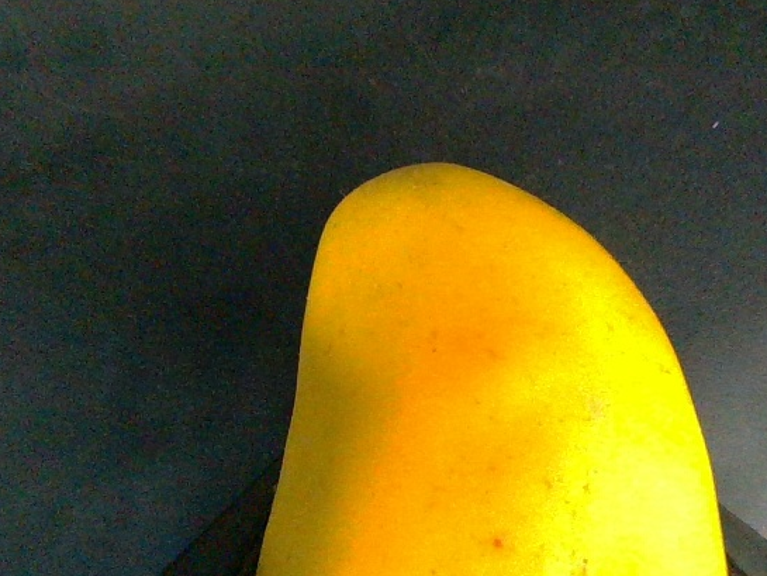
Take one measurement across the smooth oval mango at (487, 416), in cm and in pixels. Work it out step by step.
Actual size: about 5.4 cm
Edge pixels: (293, 416), (697, 416)
Apparent size = 697 - 293 = 404 px
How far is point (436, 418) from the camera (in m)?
0.06
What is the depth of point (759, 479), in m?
0.12
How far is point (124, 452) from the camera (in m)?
0.14
